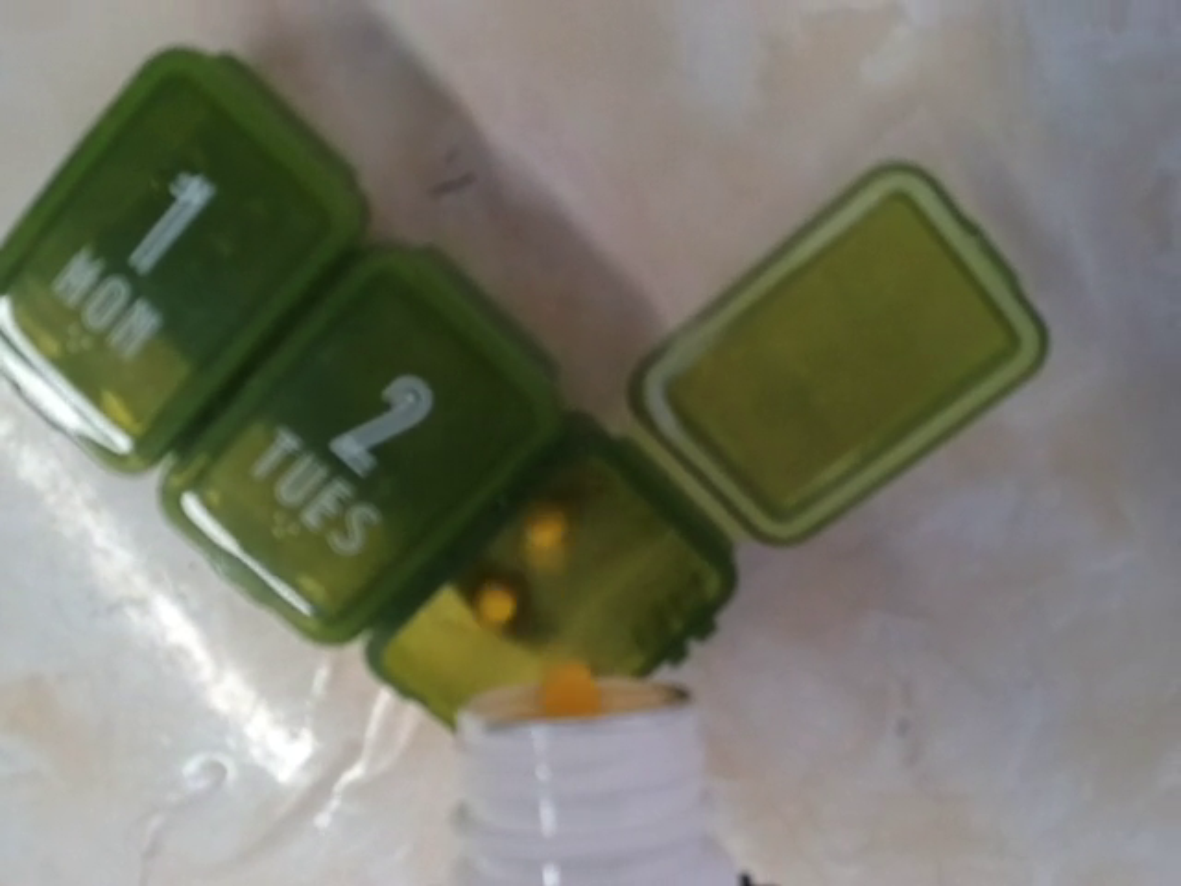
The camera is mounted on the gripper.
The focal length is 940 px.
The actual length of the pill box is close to 4.1 centimetres.
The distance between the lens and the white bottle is 7.7 centimetres.
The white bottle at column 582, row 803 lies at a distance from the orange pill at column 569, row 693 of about 1.2 centimetres.
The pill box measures 2.8 centimetres across.
